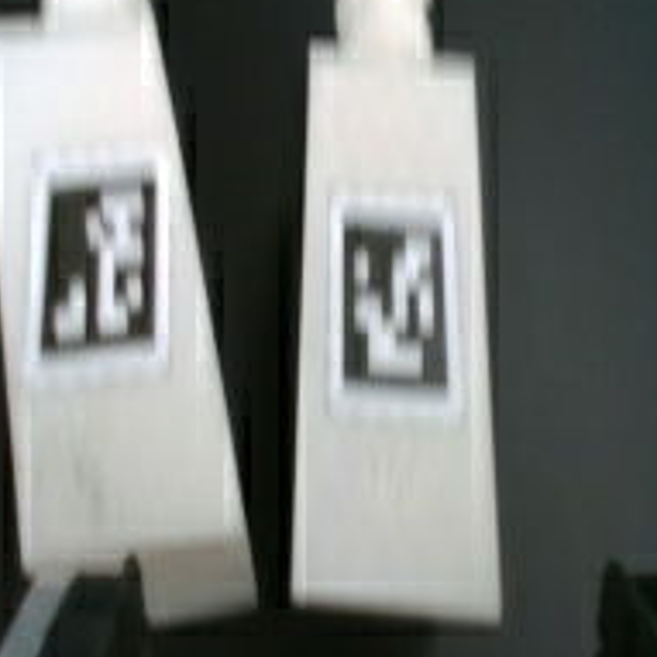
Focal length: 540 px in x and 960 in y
(1) How far away from the viewer does point (390, 445) sit? I need it in centimetres. Roughly is fine.
Solution: 10 centimeters
(2) Let me know the depth of point (18, 208). I need it in centimetres. Roughly is fine.
Solution: 10 centimeters
(3) Find the distance between point (390, 445) and point (132, 452). I need it in centimetres. Roughly is fine.
Solution: 4 centimeters
(4) Could you estimate how far point (541, 541) is from the camera? I need it in centimetres. Roughly is fine.
Solution: 13 centimeters
